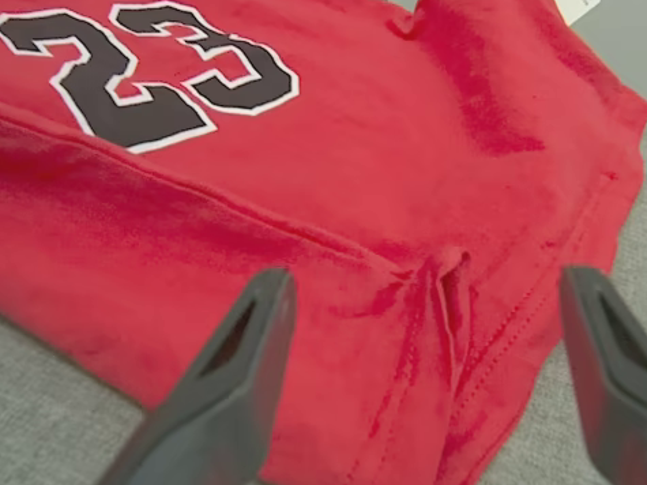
The spot at pixel x=522, y=32: more than 120 millimetres from the lens or not? yes
Give me the range from the camera to the spot at pixel x=371, y=409. about 162 millimetres
Is it the spot at pixel x=398, y=149 or the spot at pixel x=292, y=429 that's farther from the camera? the spot at pixel x=398, y=149
Can you estimate how far the spot at pixel x=371, y=409 is from the spot at pixel x=292, y=429? about 20 millimetres
So how far away from us is the spot at pixel x=455, y=224 in this picture? about 215 millimetres
What's the distance to the spot at pixel x=254, y=49 from the camera position? about 283 millimetres
How far from the camera would you say the spot at pixel x=440, y=67 is? about 296 millimetres
